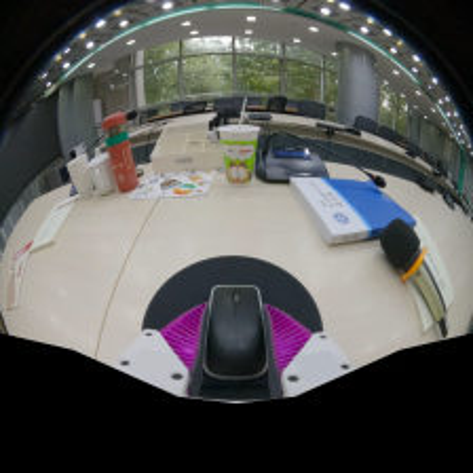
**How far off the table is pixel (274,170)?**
approximately 0.025 m

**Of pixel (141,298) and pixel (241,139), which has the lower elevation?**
pixel (141,298)

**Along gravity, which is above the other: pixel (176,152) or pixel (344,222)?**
pixel (176,152)

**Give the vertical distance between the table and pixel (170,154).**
approximately 0.055 m

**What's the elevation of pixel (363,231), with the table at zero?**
approximately 0.025 m

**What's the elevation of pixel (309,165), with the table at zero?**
approximately 0.036 m

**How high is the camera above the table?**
approximately 0.205 m

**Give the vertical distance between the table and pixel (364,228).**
approximately 0.028 m

